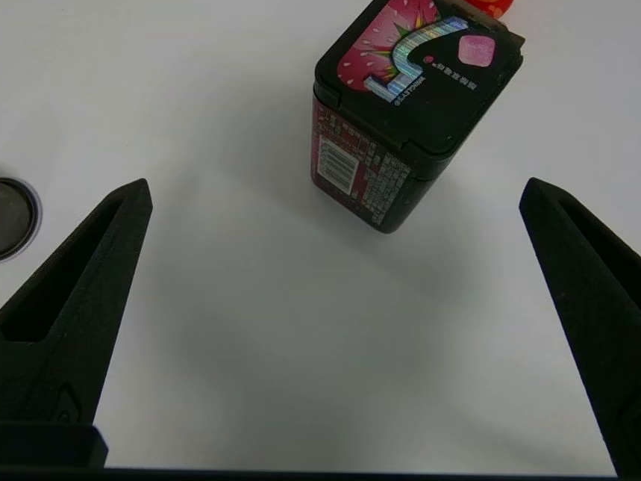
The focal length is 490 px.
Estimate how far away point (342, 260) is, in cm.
19.1
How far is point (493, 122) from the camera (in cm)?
20.8
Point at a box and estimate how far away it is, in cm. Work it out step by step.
Location: (408, 104)
Opposite edges: (330, 46), (462, 144)
Apparent size = sqrt((462 - 330)^2 + (144 - 46)^2) = 164 px
Real size ≈ 4.2 cm
Distance = focal length * real size / apparent size = 490 * 4.2 / 164 = 12.5 cm
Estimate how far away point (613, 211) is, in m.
0.196
